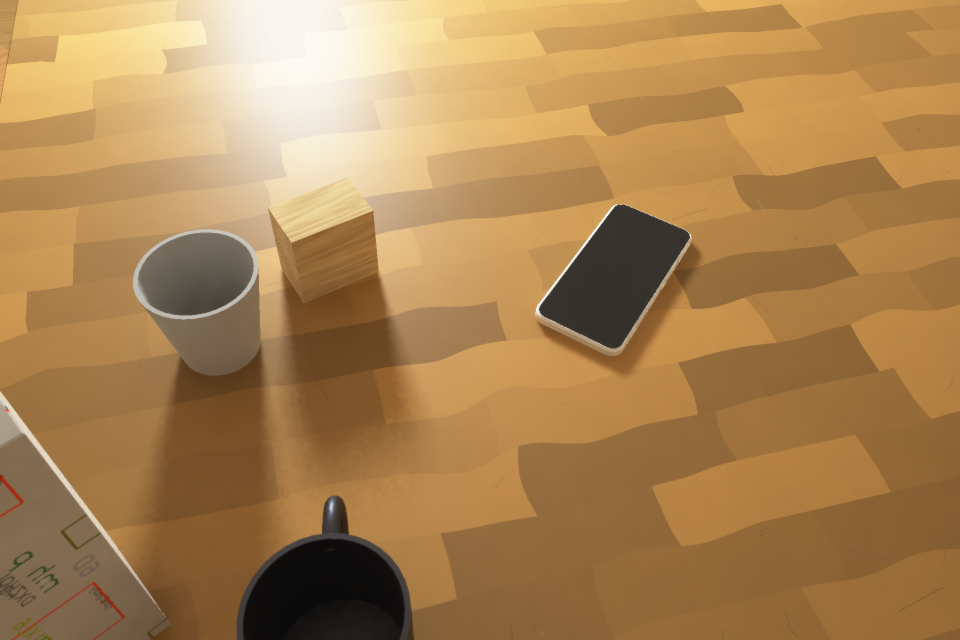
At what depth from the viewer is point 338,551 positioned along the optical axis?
420mm

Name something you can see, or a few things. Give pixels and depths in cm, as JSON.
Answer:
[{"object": "phone", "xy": [614, 279], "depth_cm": 63.4}, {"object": "mug", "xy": [327, 589], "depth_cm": 45.8}]

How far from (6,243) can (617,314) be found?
0.48m

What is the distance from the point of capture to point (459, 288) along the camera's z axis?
63.3 centimetres

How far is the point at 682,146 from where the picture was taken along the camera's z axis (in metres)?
0.75

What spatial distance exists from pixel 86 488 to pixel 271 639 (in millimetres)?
171

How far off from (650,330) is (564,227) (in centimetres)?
12.3

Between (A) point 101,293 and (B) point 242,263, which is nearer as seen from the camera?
(B) point 242,263

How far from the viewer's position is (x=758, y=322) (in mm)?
622

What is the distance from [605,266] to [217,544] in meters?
0.35

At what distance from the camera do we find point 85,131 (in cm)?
73.7

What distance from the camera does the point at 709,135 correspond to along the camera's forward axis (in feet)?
2.51

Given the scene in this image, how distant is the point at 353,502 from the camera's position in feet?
1.69

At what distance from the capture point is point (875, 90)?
821 mm

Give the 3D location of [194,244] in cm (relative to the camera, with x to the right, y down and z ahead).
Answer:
(-19.6, -5.2, 55.8)

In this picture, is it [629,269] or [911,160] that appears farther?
[911,160]

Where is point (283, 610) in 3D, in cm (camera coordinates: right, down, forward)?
(-10.7, 15.8, 44.1)

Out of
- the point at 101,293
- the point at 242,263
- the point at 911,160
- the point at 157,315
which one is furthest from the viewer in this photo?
the point at 911,160
